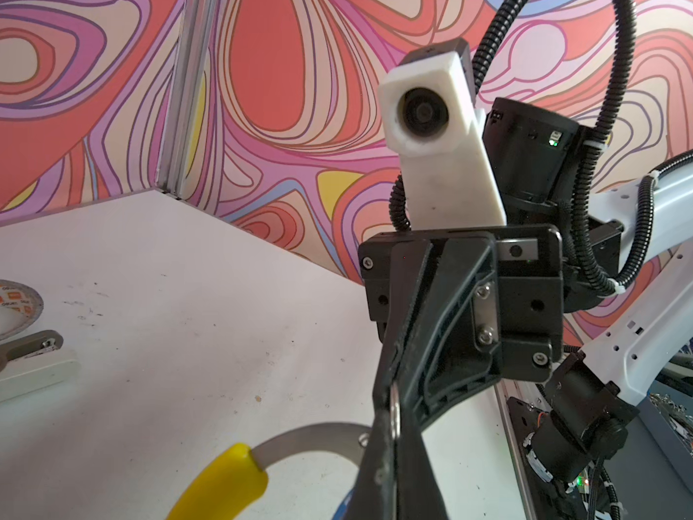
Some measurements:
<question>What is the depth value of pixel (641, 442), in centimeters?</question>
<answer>53.0 cm</answer>
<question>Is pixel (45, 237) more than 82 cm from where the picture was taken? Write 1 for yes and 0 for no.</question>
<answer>0</answer>
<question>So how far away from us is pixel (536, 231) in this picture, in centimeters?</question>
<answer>14.6 cm</answer>
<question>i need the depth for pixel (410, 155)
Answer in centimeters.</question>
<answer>14.0 cm</answer>
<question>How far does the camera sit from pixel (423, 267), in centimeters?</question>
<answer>14.2 cm</answer>
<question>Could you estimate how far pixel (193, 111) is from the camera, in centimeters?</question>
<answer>71.0 cm</answer>
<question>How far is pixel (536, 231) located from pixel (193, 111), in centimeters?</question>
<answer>74.1 cm</answer>
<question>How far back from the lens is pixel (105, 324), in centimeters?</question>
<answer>40.1 cm</answer>
